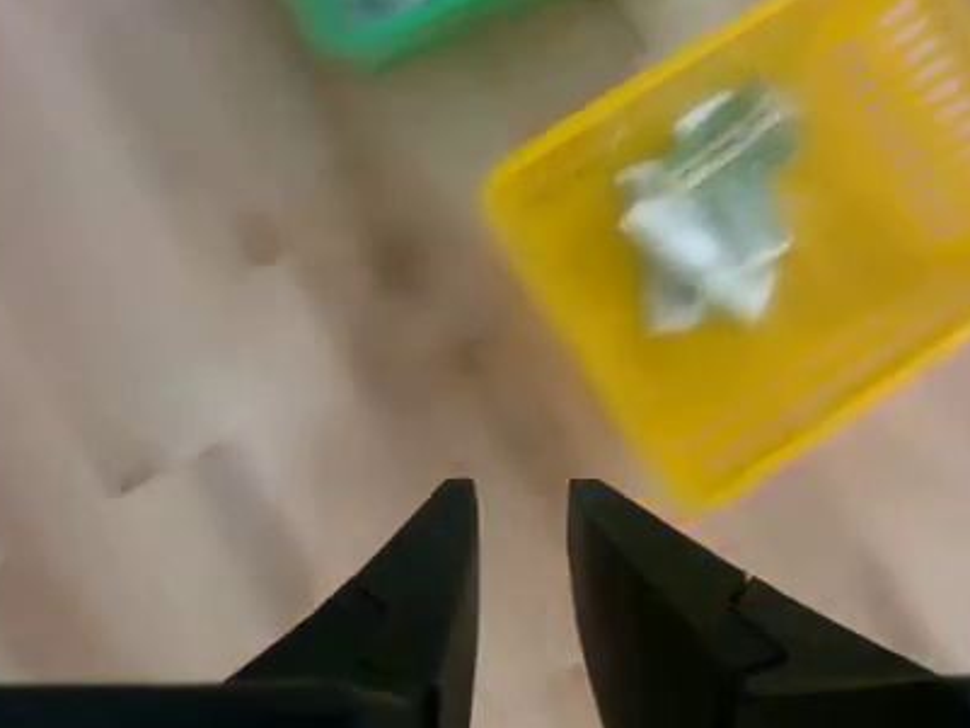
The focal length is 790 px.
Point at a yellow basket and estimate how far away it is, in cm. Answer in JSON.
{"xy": [944, 209], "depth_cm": 26.4}
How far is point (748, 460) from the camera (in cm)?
22.0
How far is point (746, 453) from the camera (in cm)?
22.9
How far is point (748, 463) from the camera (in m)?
0.220
